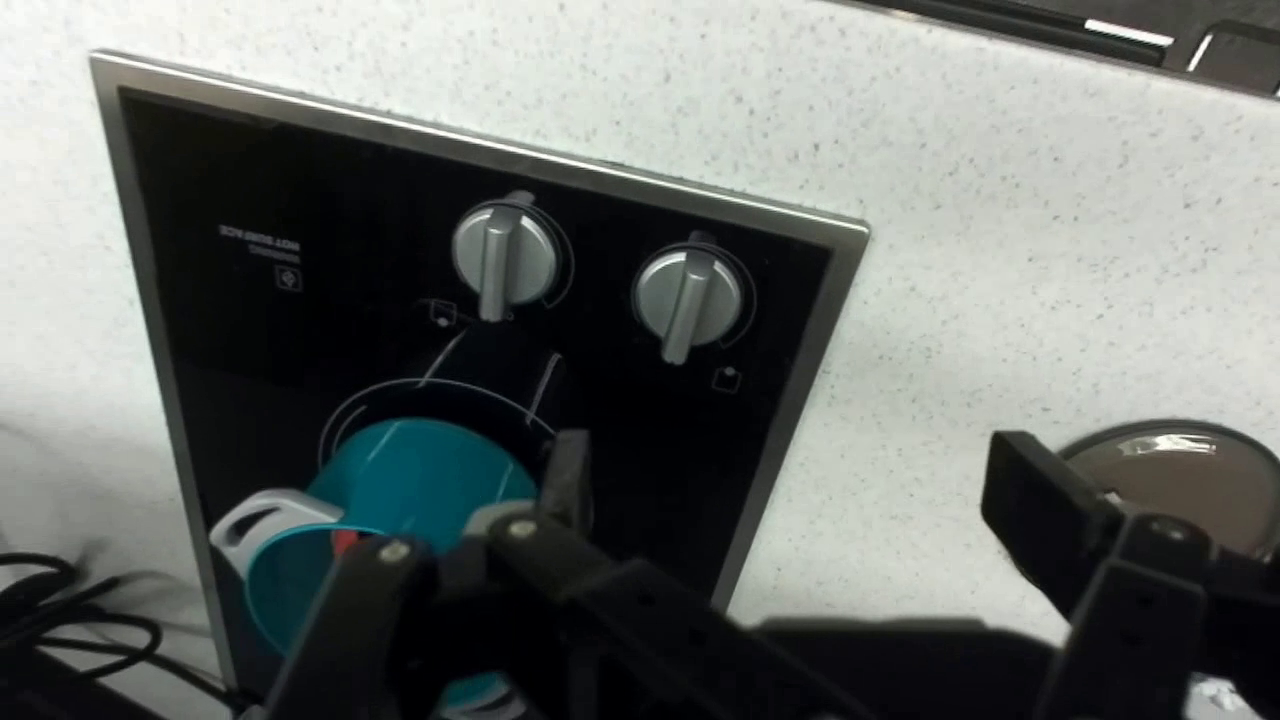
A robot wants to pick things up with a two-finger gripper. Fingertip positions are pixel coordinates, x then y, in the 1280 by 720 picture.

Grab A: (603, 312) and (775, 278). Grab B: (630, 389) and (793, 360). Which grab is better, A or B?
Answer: A

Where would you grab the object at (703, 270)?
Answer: [[668, 382], [704, 200]]

